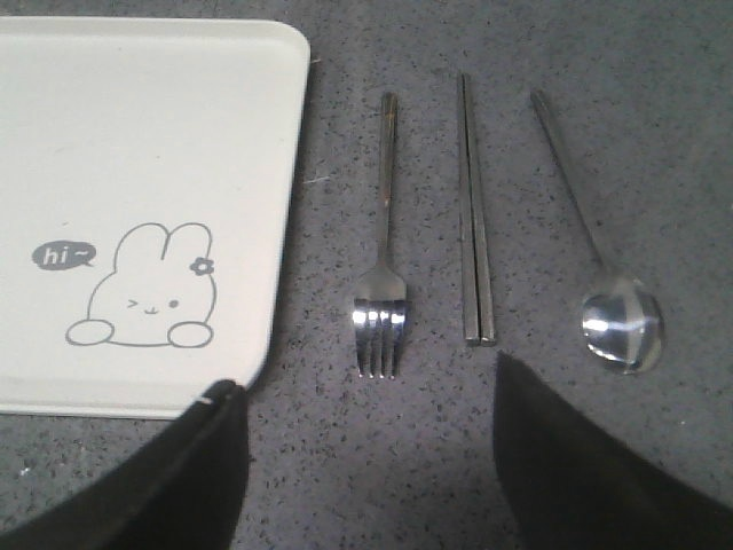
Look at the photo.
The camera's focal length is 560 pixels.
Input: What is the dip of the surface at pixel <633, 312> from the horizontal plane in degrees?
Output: 1 deg.
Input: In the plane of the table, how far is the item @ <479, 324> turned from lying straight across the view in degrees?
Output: 87 deg.
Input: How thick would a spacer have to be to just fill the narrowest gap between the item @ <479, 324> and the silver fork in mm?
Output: 26 mm.
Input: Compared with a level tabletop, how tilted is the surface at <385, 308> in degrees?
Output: 7 deg.
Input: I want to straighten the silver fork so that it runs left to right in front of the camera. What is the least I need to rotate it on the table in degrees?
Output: 88 deg.
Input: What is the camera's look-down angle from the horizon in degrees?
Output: 58 deg.
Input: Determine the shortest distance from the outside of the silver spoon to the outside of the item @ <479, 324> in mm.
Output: 35 mm.
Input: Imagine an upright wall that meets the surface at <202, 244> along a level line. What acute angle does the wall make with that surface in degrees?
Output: 90 deg.
